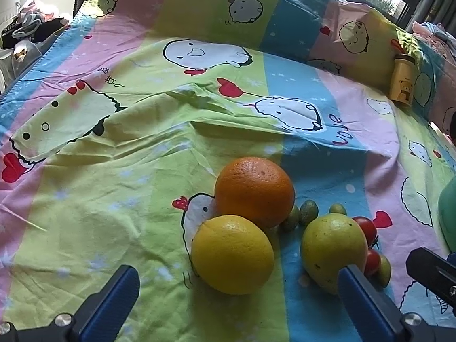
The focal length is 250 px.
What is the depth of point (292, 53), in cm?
49.8
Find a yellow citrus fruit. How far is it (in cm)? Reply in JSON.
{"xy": [233, 255], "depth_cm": 14.5}
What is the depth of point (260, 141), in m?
0.247
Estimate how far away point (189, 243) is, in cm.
16.5
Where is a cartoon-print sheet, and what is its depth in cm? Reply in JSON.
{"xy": [100, 173], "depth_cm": 20.1}
